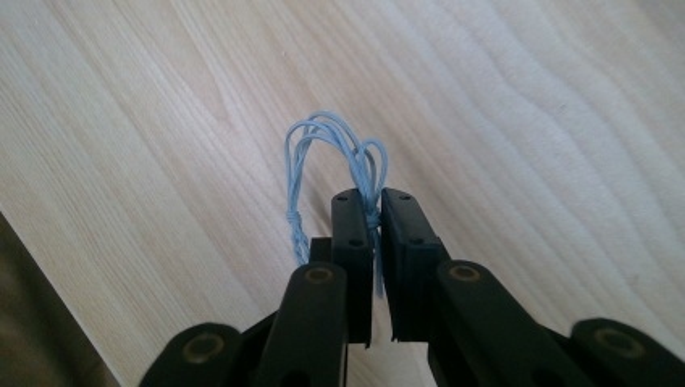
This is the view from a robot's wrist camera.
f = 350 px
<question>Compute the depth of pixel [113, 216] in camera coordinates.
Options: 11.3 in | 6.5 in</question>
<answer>6.5 in</answer>
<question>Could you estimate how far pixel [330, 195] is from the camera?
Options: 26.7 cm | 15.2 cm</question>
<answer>15.2 cm</answer>
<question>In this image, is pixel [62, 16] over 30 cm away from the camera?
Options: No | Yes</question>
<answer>No</answer>
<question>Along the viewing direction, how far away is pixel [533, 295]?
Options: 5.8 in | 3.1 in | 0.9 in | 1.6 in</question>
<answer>5.8 in</answer>
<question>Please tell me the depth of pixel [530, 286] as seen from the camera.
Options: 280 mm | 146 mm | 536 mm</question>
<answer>146 mm</answer>
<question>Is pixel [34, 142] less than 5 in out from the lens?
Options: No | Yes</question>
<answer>No</answer>
